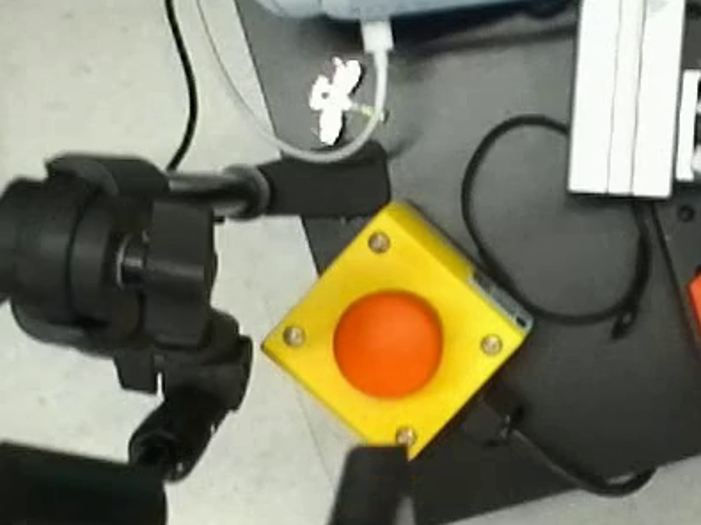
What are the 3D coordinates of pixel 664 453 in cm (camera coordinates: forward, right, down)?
(56.4, 14.0, 8.5)

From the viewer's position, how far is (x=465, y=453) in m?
0.58

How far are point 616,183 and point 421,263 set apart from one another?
0.09m

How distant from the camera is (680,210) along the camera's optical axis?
549 millimetres

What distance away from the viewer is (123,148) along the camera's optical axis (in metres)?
1.31

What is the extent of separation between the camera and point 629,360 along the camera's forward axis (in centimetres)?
56.0

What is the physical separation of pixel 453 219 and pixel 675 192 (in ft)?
0.32

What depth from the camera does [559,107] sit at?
558 mm

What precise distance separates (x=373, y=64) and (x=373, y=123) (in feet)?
0.09

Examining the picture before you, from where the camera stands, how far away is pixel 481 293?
52.3 cm

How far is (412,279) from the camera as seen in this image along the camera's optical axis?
52.3 cm

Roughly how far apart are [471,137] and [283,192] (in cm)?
8.4

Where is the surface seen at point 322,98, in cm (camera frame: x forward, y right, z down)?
(56.4, -1.1, -6.9)

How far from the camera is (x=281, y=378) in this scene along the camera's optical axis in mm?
1311

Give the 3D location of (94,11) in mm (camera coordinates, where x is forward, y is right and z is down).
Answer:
(1308, -238, -237)

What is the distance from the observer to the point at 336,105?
1.829ft

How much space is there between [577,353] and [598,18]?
5.71 inches

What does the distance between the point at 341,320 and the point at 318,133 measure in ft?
0.30
